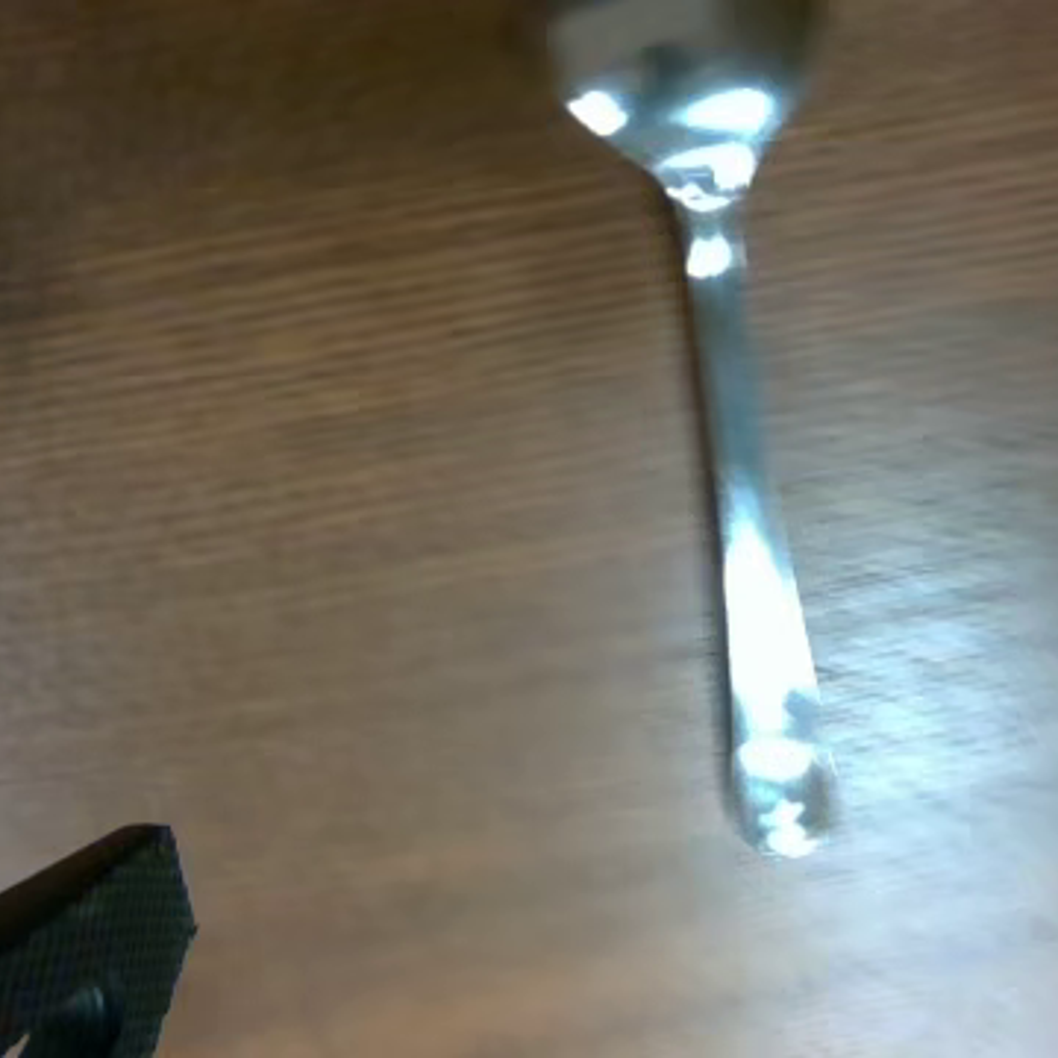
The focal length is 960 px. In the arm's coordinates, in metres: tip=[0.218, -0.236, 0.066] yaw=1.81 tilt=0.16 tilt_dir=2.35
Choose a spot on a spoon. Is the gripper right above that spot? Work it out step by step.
Spoon: at (677, 69)
Going straight down, the gripper lands at: (573, 585)
Gap right in the image ≈ 0.014 m
Gap up in the image ≈ 0.080 m
Image right, in the arm's axes = (cos(yaw), sin(yaw)) = (cos(1.81), sin(1.81)) = (-0.237, 0.972)
Image up, in the arm's axes = (-sin(yaw), cos(yaw)) = (-0.972, -0.237)
Move = gap right × image right + gap up × image up = 0.014 × (-0.237, 0.972) + 0.080 × (-0.972, -0.237) = (-0.081, -0.005) m
Goal = tip + move = (0.218, -0.236) + (-0.081, -0.005) = (0.137, -0.241) m
Length of the move = √((-0.081)² + (-0.005)²) = 0.081 m
Lined up (within 0.02 m)? 0.081 ≥ 0.02, so no
